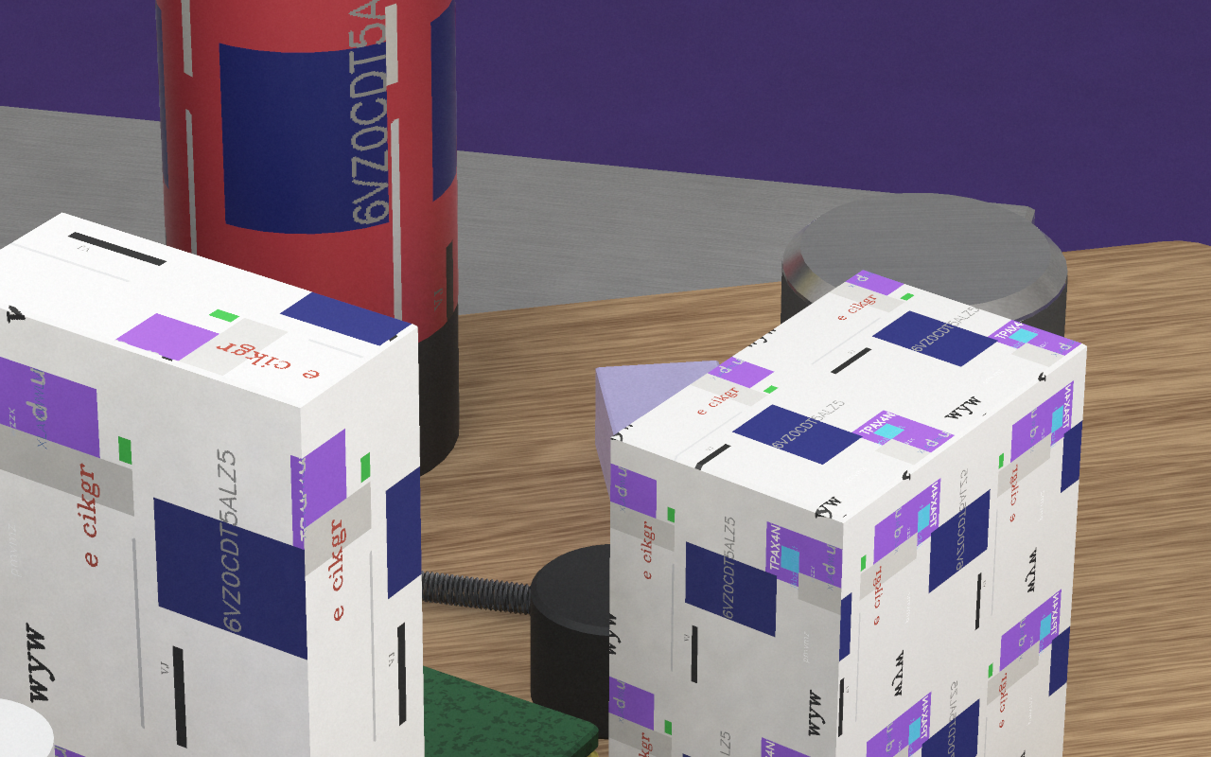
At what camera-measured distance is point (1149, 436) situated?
1295 mm

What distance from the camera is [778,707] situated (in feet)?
3.217

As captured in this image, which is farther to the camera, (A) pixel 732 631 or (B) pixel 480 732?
(B) pixel 480 732

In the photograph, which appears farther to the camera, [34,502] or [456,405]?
[456,405]

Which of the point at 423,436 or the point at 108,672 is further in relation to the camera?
the point at 423,436

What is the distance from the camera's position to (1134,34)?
10.860 feet

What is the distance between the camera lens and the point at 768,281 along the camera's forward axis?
137.3 centimetres

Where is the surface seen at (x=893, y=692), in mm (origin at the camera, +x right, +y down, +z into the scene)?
(59, 64, 988)

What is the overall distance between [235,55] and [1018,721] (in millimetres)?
288

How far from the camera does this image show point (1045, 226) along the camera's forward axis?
10.030 feet

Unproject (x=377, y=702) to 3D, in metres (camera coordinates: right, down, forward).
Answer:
(-0.046, 0.065, 0.974)

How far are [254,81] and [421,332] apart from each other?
0.288 ft

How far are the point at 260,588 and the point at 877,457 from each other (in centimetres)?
12.7

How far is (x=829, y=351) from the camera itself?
39.75 inches

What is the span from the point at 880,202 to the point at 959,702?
169mm

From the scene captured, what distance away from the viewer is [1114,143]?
10.374ft

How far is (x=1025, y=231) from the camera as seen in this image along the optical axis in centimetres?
113.1

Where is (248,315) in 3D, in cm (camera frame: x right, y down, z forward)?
(-7.0, -1.2, 95.0)

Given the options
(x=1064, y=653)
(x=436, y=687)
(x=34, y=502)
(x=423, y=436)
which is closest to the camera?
(x=34, y=502)

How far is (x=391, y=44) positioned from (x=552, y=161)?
23.5cm

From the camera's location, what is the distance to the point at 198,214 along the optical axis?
1.235m

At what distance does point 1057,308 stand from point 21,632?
0.264 meters

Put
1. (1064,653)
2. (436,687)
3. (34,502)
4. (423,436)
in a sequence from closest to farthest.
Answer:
(34,502)
(1064,653)
(436,687)
(423,436)
